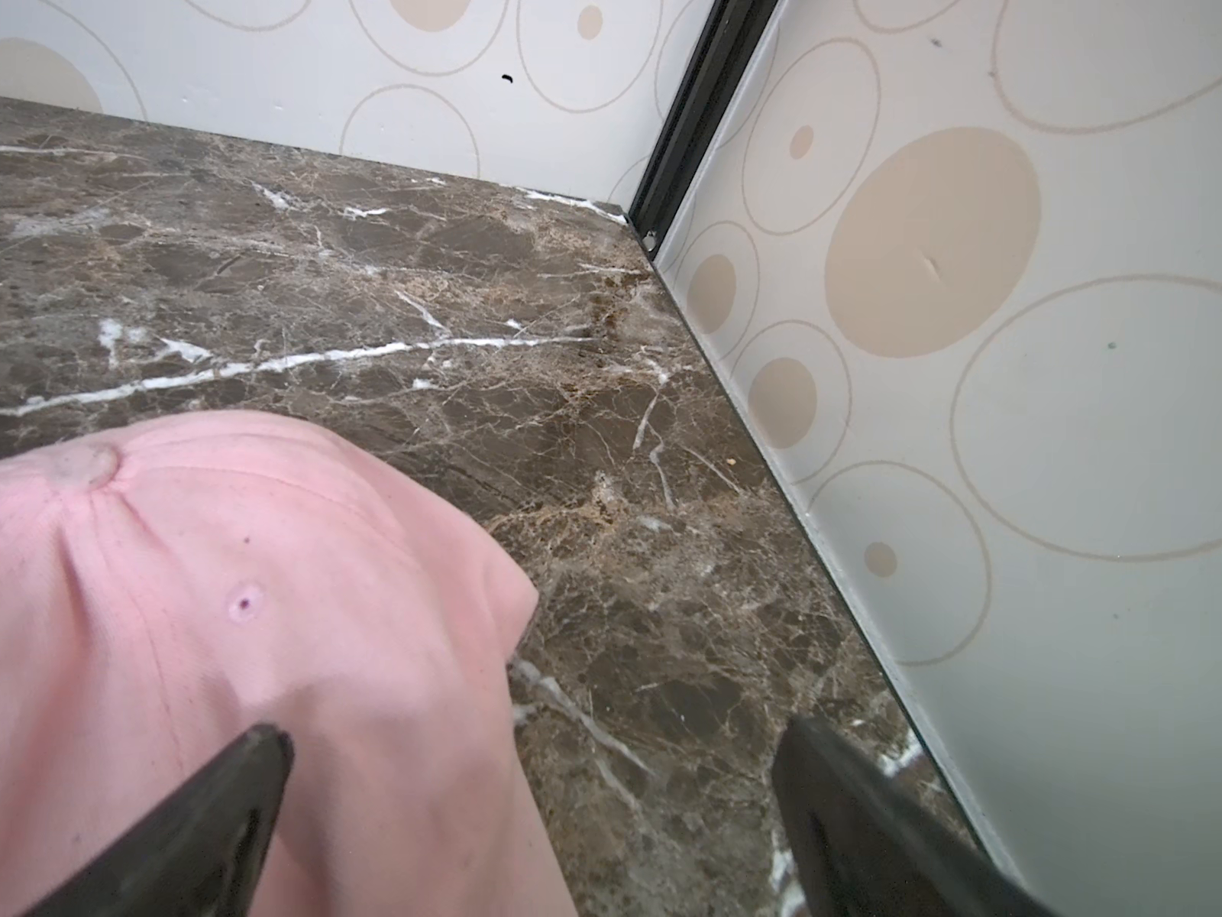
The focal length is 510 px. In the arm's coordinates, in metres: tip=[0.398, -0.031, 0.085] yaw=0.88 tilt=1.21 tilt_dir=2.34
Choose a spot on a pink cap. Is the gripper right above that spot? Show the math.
Pink cap: at (169, 581)
Spot straight below the gripper: (508, 780)
Error right in the image ≈ -0.082 m
Error up in the image ≈ 0.031 m
Image right, in the arm's axes = (cos(yaw), sin(yaw)) = (cos(0.88), sin(0.88)) = (0.637, 0.771)
Image up, in the arm's axes = (-sin(yaw), cos(yaw)) = (-0.771, 0.637)
Move = error right × image right + error up × image up = -0.082 × (0.637, 0.771) + 0.031 × (-0.771, 0.637) = (-0.076, -0.043) m
New position = tip + move = (0.398, -0.031) + (-0.076, -0.043) = (0.322, -0.074) m
Length of the move = √((-0.076)² + (-0.043)²) = 0.087 m
Lined up (within 0.02 m)? 0.087 ≥ 0.02, so no
